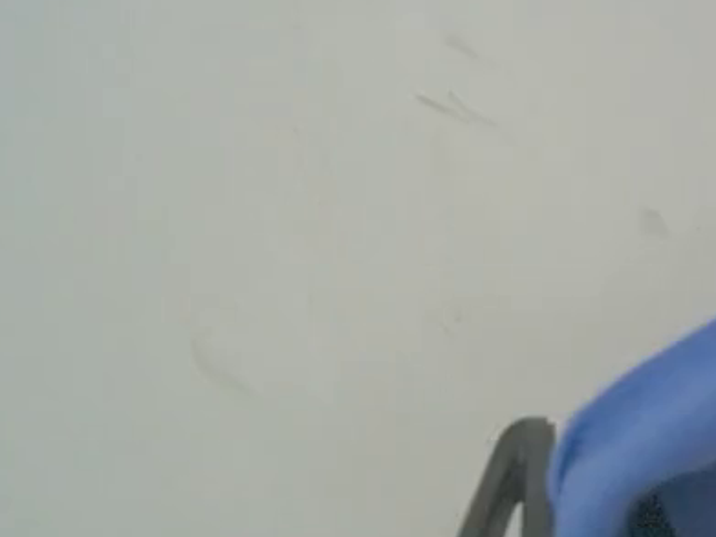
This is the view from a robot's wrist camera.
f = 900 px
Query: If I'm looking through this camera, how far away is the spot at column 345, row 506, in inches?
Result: 16.6 in
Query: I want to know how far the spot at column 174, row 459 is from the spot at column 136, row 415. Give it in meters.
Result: 0.027 m
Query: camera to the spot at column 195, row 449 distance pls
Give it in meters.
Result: 0.413 m
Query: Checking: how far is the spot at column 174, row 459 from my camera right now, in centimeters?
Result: 41.5 cm
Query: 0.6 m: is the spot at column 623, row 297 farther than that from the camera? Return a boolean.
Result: false
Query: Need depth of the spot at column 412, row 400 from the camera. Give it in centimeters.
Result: 39.6 cm
